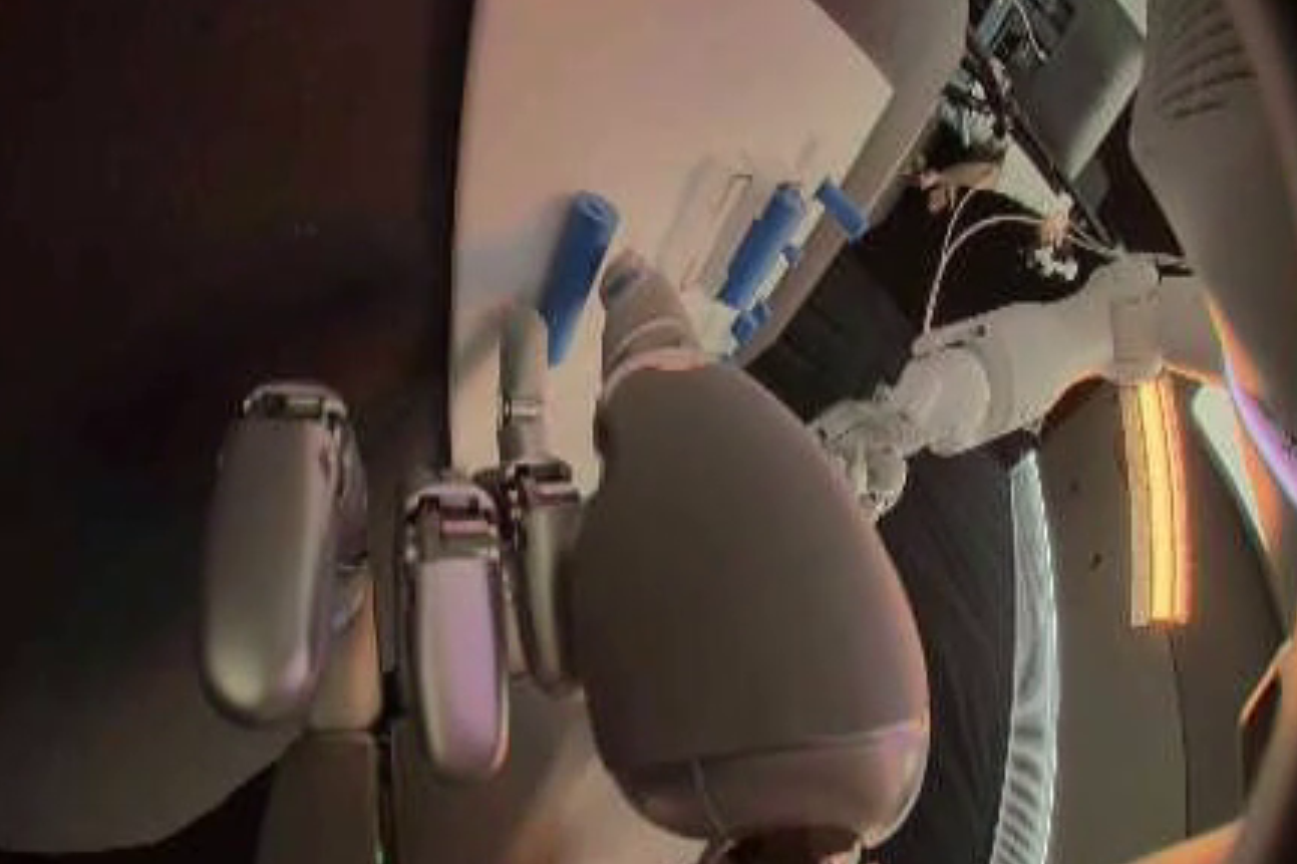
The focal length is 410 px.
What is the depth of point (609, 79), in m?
0.094
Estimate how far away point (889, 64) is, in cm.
22.0
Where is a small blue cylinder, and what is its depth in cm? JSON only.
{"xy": [771, 233], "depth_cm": 18.3}
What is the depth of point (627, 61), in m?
0.093
